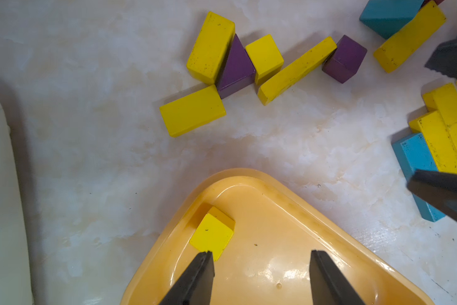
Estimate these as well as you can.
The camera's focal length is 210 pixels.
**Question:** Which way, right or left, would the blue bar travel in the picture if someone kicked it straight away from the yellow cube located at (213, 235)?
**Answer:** right

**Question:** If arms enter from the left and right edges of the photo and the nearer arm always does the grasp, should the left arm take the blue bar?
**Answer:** no

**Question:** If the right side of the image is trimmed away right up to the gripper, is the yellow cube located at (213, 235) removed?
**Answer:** no

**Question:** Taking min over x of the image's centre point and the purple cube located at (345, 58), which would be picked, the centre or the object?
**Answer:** the centre

